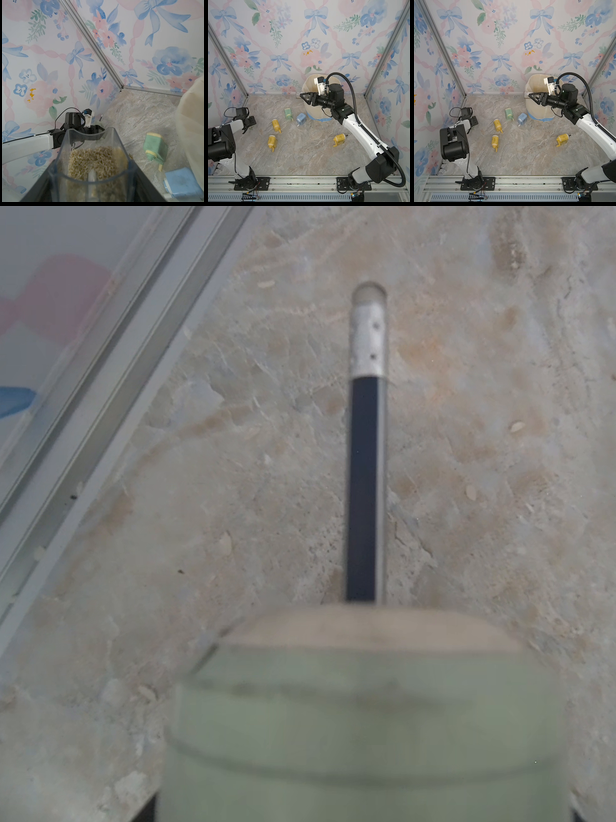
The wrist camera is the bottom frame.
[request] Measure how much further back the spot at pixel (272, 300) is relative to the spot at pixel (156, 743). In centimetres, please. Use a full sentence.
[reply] The spot at pixel (272, 300) is farther from the camera than the spot at pixel (156, 743) by 2.0 cm.
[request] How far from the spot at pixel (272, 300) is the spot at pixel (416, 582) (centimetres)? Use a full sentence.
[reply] The vector from the spot at pixel (416, 582) to the spot at pixel (272, 300) has a length of 10.5 cm.
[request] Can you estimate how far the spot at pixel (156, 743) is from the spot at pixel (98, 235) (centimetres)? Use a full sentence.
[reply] The Euclidean distance from the spot at pixel (98, 235) to the spot at pixel (156, 743) measures 19.5 cm.
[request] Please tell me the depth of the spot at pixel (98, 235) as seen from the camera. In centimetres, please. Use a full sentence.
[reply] The estimated depth of the spot at pixel (98, 235) from the camera is 19.6 cm.
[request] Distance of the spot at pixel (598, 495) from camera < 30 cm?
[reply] Yep
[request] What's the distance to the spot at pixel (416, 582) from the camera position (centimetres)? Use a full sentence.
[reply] The spot at pixel (416, 582) lies at roughly 12.8 cm from the camera.
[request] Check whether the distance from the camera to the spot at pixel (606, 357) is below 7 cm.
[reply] Nope
